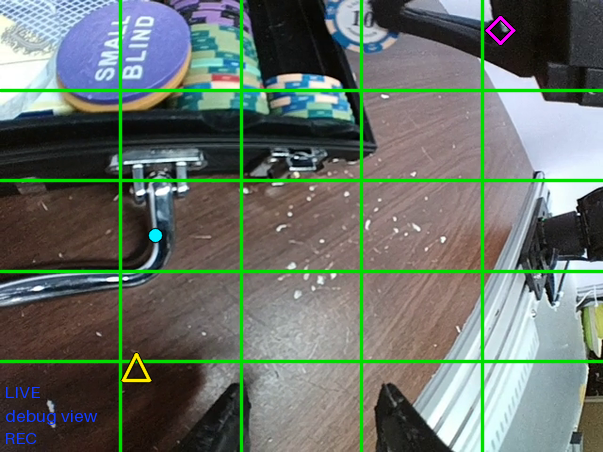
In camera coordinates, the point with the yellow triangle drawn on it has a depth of 9.8 cm.
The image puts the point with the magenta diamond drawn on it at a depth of 9.9 cm.
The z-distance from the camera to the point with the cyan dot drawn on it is 9.9 cm.
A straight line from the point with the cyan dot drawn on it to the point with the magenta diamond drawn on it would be 16.0 cm long.
